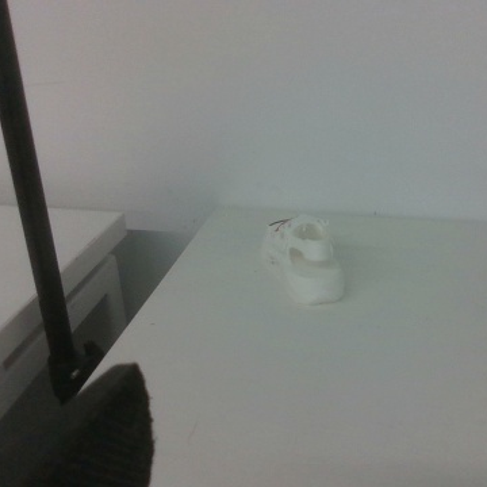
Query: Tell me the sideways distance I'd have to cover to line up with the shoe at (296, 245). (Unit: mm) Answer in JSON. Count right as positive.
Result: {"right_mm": -22}
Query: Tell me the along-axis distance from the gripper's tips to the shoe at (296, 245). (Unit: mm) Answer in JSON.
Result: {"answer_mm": 381}
